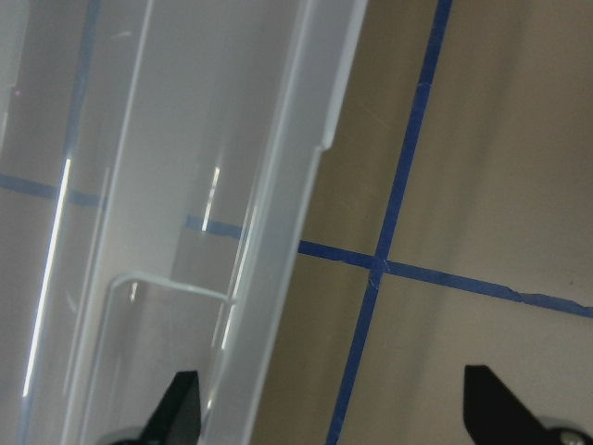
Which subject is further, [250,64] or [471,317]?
[471,317]

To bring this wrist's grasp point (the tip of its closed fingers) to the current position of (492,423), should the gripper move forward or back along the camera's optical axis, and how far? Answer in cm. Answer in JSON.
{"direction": "back", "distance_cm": 3.4}

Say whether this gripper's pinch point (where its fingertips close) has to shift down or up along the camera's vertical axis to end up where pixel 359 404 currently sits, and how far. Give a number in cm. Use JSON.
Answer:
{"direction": "down", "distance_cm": 8.6}

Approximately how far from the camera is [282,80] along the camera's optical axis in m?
0.31

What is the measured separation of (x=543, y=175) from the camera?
1.042ft

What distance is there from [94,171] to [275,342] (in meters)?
0.19

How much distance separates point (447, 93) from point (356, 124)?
6.9 centimetres

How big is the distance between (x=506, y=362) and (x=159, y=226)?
28.7cm

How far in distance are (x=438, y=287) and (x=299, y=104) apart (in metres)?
0.17

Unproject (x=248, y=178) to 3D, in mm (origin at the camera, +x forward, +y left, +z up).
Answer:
(315, 39, 30)

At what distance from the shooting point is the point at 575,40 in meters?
0.31

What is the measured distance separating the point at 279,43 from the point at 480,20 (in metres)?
0.14

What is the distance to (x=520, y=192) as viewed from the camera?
31.9cm

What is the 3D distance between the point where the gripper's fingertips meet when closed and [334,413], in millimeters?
203

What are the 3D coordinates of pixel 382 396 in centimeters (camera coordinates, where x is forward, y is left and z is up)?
(33.8, -6.3, -13.9)

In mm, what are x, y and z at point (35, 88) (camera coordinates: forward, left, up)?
(304, 190, 94)

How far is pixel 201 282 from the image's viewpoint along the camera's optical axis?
0.32 meters

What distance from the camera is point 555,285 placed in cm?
32.8

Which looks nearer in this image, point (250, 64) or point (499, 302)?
point (250, 64)

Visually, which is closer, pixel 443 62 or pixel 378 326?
pixel 443 62

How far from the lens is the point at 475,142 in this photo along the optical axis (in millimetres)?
314

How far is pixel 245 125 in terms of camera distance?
0.31m

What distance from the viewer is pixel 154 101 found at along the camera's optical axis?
0.31 m

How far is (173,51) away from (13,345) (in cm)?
25.4

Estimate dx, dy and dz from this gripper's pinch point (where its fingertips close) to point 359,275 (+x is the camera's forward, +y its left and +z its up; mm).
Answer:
(166, -32, 17)
